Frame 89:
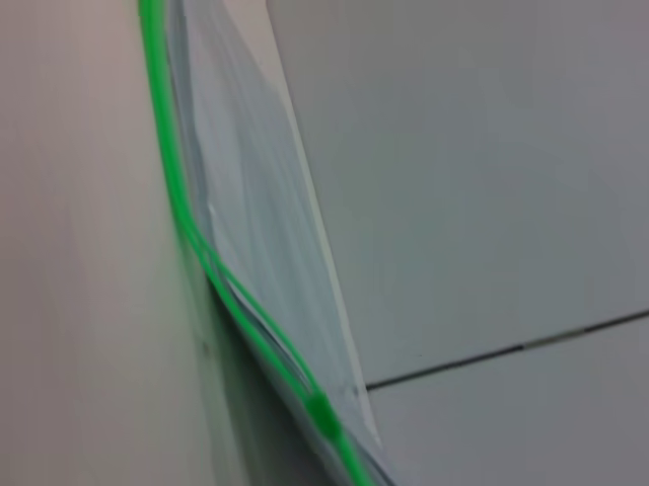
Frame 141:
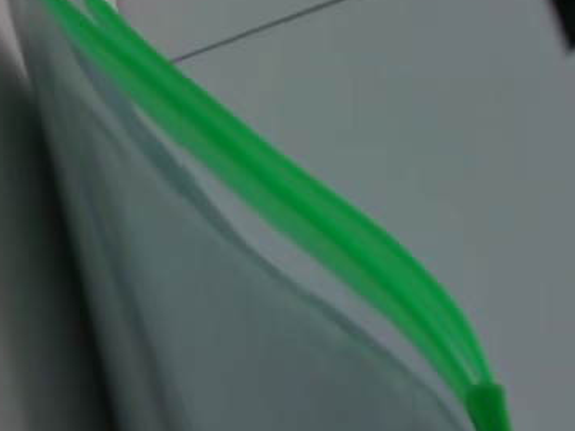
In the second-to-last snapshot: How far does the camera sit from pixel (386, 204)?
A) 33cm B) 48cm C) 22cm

B) 48cm

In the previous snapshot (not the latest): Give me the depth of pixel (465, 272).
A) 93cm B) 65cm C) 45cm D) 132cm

C) 45cm

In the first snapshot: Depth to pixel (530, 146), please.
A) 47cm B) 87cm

A) 47cm

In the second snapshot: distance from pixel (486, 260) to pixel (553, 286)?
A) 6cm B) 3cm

B) 3cm

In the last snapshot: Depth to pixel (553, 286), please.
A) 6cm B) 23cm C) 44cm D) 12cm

C) 44cm

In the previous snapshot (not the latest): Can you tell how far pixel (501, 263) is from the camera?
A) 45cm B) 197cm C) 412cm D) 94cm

A) 45cm

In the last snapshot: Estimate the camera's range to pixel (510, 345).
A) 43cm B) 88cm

A) 43cm

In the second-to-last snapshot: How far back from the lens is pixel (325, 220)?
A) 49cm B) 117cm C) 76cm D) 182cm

A) 49cm

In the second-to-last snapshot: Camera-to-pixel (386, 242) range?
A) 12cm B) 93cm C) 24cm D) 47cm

D) 47cm

